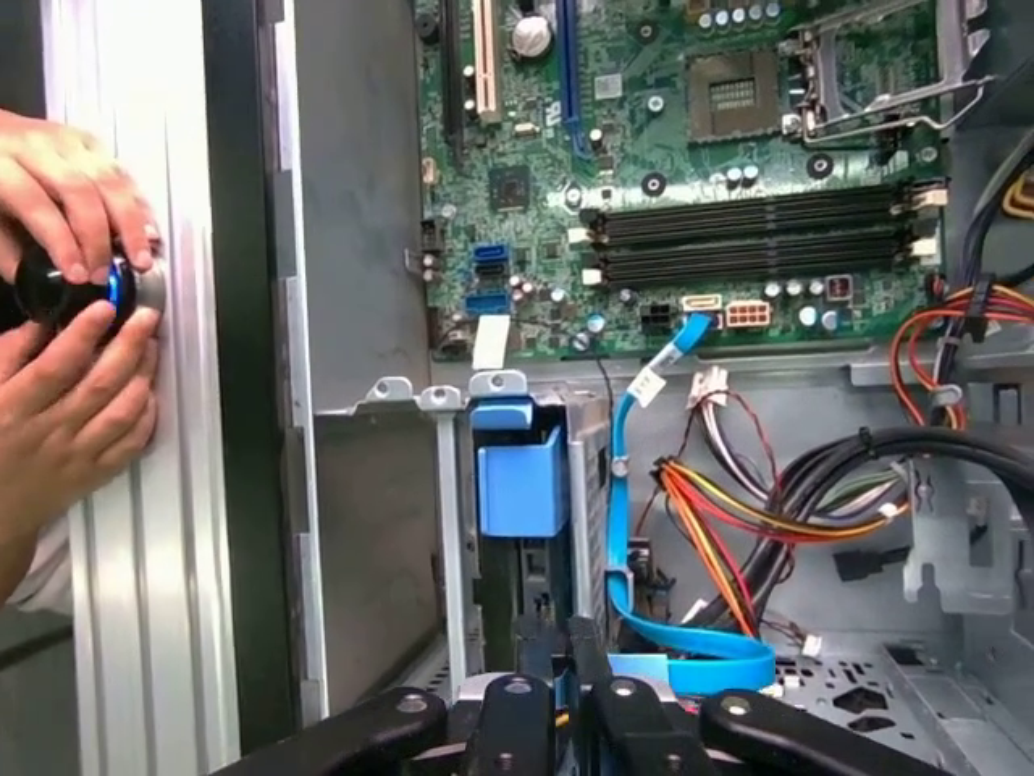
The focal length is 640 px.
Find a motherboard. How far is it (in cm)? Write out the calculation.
Location: (643, 162)
Opposite edges: (422, 179), (944, 179)
Apparent span = 944 - 422 = 522 px
True span: about 23.9 cm
Depth = focal length * true span / apparent span = 640 * 23.9 / 522 = 29.3 cm
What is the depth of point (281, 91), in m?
0.19
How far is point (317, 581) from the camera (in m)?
0.19
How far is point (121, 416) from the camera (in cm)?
37.8
